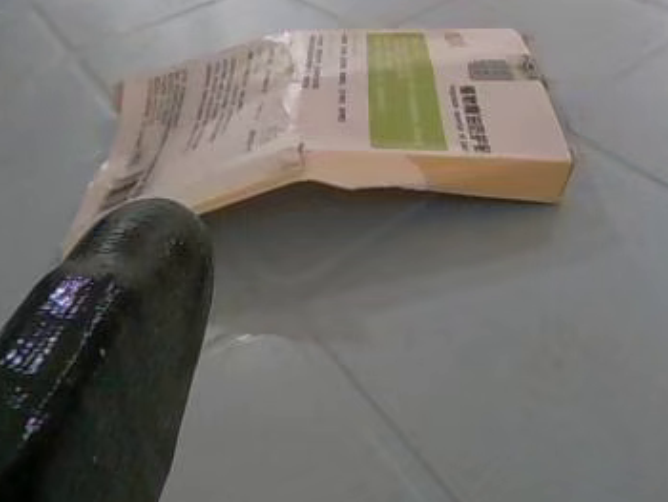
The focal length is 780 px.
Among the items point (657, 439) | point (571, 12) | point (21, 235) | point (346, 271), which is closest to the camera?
point (657, 439)

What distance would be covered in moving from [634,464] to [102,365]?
11.6 centimetres

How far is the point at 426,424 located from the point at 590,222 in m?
0.08

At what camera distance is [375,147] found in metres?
0.22

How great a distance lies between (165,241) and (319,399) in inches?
3.69

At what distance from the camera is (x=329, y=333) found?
0.637 feet

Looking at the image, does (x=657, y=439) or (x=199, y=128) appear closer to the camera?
(x=657, y=439)

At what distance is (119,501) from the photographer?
3.01 inches

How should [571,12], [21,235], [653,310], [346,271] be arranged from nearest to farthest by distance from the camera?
[653,310], [346,271], [21,235], [571,12]

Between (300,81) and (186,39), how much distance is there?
0.14 m

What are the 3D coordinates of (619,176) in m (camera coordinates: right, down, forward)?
(0.087, -0.023, 0.228)

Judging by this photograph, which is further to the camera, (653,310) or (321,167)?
(321,167)

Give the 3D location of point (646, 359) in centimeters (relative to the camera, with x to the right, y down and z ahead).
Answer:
(7.0, 2.4, 17.0)

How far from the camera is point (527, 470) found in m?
0.15

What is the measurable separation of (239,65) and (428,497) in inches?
7.40

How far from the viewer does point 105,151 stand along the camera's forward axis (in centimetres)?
29.1

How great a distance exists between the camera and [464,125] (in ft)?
0.76

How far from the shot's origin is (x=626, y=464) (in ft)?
0.49

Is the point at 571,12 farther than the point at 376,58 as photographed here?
Yes

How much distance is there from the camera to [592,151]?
24.1cm

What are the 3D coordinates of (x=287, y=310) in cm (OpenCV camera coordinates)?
(-1.2, 1.5, 20.3)

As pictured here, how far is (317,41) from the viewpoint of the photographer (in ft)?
0.94

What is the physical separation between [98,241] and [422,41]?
215mm
